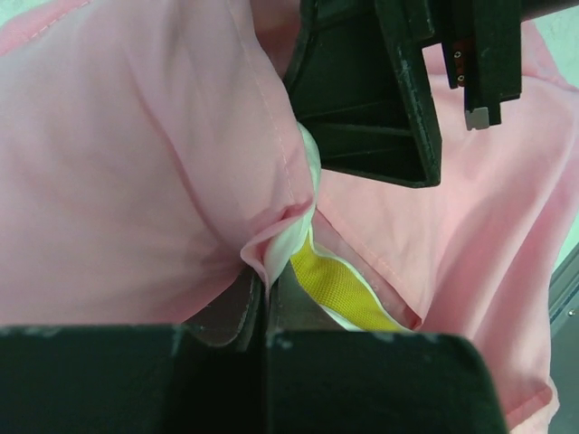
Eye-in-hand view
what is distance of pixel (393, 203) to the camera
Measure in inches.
Close to 9.1 inches.
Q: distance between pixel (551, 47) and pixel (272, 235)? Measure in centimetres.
approx 30.4 centimetres
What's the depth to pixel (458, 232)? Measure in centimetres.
The camera is 27.0 centimetres from pixel (458, 232).
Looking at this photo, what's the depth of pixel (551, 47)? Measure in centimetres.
About 28.1 centimetres from the camera.
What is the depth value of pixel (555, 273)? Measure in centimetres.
39.0 centimetres from the camera.
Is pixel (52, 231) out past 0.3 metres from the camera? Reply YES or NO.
NO
